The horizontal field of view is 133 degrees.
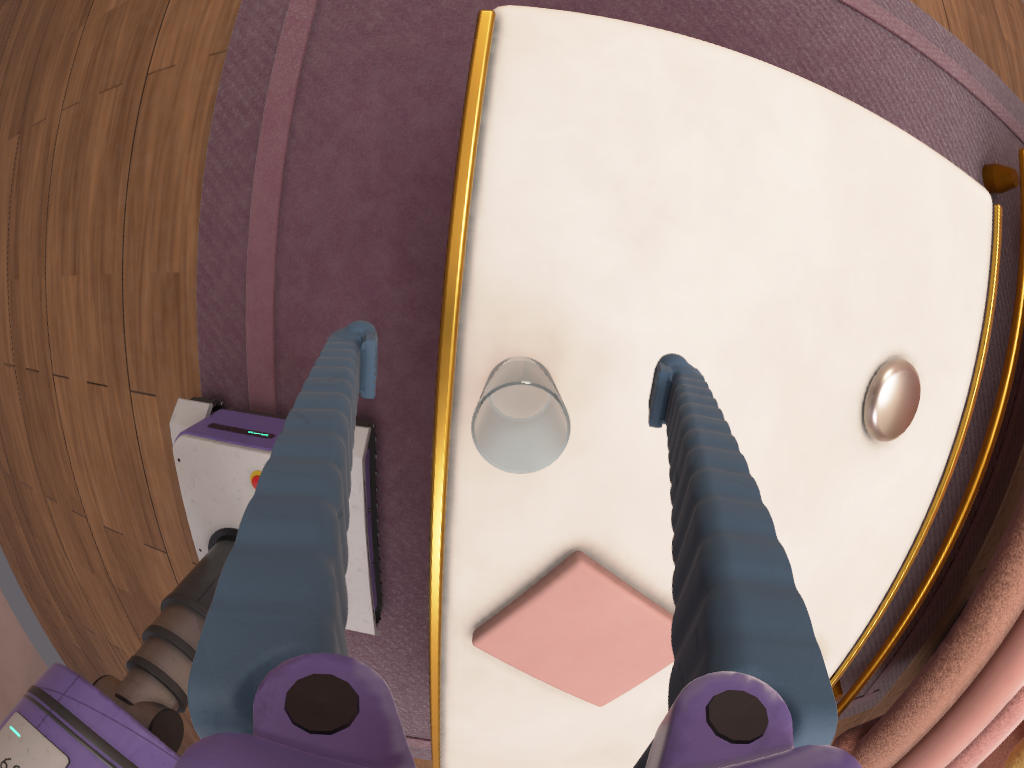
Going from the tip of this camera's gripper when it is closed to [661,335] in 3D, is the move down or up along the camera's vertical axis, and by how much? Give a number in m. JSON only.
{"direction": "up", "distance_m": 0.038}

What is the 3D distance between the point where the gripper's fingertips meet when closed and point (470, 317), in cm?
13.7

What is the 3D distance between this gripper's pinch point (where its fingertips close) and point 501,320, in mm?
130

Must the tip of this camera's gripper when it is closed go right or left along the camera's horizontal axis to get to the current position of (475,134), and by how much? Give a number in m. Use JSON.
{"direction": "left", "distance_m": 0.037}

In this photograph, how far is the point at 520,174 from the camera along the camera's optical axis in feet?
1.259

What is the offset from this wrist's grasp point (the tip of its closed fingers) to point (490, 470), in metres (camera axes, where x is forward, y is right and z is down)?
(0.162, -0.026, 0.103)

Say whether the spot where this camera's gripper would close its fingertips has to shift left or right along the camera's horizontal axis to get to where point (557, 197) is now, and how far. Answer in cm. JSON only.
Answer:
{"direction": "right", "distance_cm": 4.0}

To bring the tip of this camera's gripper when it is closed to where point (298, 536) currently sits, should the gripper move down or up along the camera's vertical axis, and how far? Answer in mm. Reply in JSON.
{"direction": "down", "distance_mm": 41}

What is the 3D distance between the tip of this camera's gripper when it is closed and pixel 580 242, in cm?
17.0

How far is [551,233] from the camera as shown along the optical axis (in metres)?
0.399

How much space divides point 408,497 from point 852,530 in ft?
2.902

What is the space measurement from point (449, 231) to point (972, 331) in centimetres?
77.4

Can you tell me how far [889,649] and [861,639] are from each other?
2.583 feet

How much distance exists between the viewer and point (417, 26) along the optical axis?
68.9cm

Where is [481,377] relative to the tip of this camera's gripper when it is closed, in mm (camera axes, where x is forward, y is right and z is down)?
(134, -33, 4)

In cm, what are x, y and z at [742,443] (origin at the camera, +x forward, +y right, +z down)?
(45.5, 26.5, 6.8)

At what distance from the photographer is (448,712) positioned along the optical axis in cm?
59.3

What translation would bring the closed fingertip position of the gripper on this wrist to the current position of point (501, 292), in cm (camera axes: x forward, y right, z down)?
(11.2, -1.3, -7.7)

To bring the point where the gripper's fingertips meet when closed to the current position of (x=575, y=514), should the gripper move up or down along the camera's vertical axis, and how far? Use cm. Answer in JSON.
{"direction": "down", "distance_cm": 15.8}

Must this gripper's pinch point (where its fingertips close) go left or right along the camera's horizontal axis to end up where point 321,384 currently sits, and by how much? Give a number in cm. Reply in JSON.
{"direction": "left", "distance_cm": 8.1}
